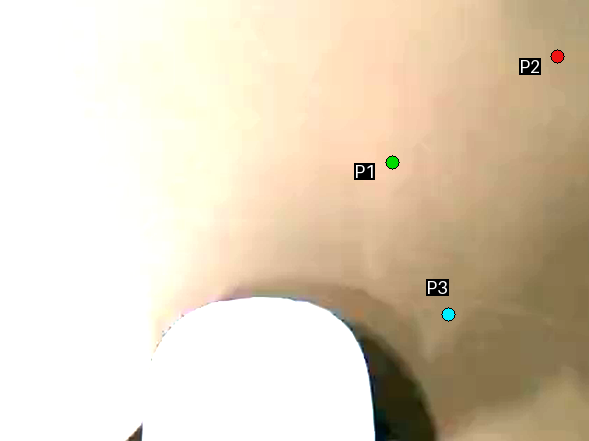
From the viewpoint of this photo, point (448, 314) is 5.8 inches away.
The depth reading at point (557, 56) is 5.7 inches.
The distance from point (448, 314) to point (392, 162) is 1.7 inches.
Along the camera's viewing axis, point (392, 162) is 5.8 inches out.
